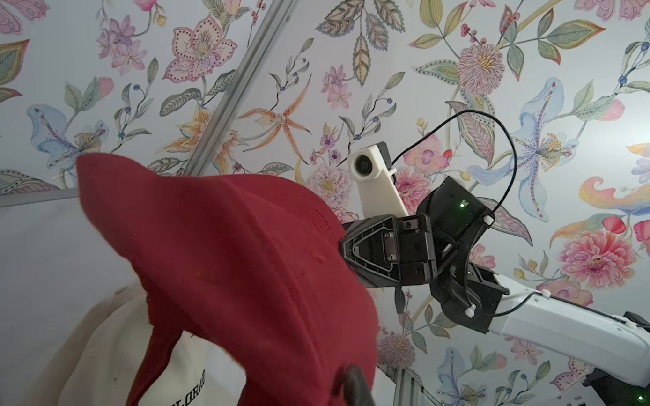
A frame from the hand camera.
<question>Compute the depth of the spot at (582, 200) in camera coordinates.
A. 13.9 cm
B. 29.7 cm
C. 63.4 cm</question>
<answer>C</answer>
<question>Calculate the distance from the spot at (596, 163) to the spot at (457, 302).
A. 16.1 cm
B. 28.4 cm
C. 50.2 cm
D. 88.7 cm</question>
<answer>C</answer>
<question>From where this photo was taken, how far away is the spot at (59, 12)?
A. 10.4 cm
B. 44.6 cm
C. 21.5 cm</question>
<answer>B</answer>
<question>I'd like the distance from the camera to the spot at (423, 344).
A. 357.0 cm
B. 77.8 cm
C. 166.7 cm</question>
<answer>B</answer>
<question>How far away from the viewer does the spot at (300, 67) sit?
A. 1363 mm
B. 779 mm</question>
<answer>B</answer>
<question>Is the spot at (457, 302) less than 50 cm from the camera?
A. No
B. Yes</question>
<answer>B</answer>
